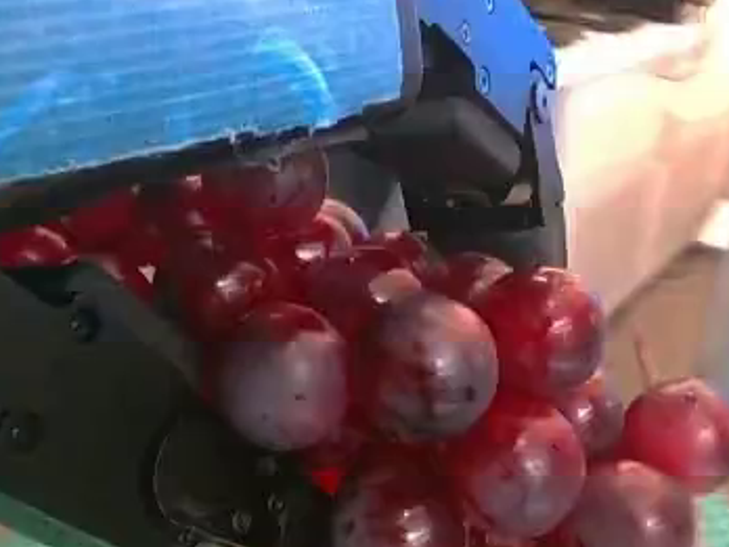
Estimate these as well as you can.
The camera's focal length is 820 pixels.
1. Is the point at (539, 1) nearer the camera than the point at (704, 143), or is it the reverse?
The point at (539, 1), I think.
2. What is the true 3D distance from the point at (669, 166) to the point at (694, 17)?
I'd say 1.3 feet.
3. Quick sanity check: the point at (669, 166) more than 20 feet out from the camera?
No
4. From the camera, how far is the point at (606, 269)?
Close to 6.8 feet.
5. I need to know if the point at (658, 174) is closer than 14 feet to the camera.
Yes
